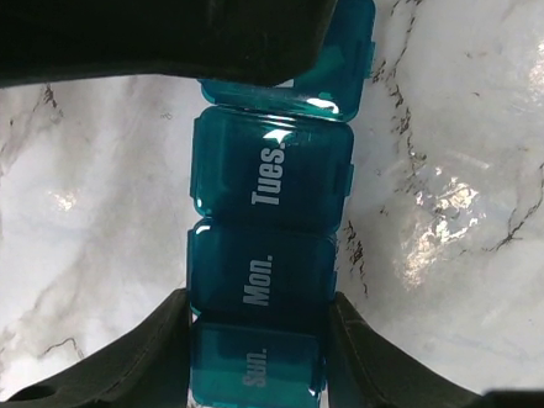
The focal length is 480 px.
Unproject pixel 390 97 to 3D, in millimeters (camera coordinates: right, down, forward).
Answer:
(33, -29, 135)

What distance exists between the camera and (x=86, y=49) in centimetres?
6.6

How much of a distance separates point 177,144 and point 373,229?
6.4 cm

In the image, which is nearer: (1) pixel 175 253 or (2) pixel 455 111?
(2) pixel 455 111

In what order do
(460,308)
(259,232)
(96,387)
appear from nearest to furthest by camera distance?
(96,387) < (259,232) < (460,308)

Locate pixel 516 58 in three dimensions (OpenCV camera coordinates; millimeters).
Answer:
(64, -38, 128)

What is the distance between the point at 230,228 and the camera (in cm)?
12.7

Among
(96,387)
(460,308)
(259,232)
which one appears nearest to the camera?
(96,387)

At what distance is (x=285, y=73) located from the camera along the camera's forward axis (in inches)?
3.98

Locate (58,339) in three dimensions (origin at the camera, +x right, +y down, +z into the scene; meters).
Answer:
(-0.076, 0.049, 0.170)

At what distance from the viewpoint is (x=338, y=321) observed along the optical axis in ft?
0.374

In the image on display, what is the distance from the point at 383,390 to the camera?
2.85 inches

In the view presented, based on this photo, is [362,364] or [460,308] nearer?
[362,364]

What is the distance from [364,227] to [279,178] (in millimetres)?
36

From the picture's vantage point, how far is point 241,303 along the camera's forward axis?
130 millimetres

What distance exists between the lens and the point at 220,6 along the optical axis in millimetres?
75

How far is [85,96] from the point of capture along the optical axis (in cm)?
14.8

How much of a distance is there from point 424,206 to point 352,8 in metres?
0.059

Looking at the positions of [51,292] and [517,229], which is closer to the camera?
[517,229]

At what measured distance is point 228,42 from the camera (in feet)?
0.274

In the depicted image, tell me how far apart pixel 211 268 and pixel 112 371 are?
0.159ft

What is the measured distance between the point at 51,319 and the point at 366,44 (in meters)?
0.138

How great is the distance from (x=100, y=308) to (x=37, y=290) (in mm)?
23
